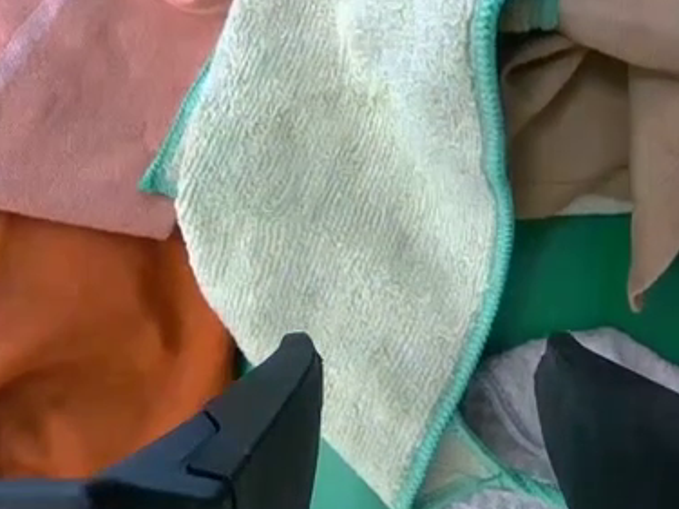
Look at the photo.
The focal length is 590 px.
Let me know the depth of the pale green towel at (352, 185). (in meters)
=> approx. 0.203 meters
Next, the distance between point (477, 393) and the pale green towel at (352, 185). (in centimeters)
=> approx. 8.3 centimeters
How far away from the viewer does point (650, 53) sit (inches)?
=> approx. 5.8 inches
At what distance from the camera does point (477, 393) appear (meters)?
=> approx. 0.197 meters
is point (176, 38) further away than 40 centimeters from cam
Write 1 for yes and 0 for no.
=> 0
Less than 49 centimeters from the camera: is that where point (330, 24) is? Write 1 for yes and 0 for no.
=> 1
